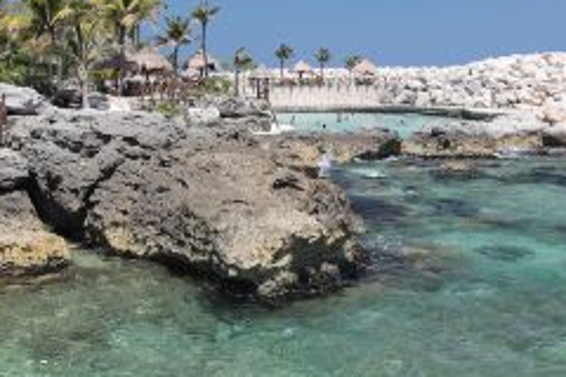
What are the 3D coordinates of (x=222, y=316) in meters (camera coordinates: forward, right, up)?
(15.28, -1.16, -2.41)

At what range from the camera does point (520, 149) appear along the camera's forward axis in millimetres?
50063

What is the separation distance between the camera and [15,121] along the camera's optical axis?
21218mm

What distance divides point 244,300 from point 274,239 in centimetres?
136

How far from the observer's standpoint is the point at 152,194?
62.1 feet

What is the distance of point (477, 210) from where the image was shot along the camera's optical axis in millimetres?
29014

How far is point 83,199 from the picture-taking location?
19387 mm

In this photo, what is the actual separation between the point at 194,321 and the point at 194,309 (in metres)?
0.59

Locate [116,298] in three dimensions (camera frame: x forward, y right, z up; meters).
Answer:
(15.91, -3.32, -2.18)

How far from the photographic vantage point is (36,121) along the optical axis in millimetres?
20909

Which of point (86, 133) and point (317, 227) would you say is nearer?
point (317, 227)

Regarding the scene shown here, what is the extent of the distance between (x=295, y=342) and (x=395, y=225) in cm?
1181

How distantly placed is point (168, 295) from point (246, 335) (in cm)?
242

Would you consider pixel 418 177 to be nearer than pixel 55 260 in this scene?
No

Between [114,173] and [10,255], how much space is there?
137 inches

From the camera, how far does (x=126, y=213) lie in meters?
19.0

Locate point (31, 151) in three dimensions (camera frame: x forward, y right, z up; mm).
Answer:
(20039, -6385, 925)

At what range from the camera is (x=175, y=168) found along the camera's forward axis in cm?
1909

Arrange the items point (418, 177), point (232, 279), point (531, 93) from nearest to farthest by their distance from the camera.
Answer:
point (232, 279) < point (418, 177) < point (531, 93)

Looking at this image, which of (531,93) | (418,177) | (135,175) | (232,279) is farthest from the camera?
(531,93)

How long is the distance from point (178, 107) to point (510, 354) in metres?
34.6

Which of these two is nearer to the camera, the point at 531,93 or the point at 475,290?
the point at 475,290

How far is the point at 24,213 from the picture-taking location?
19.3 m
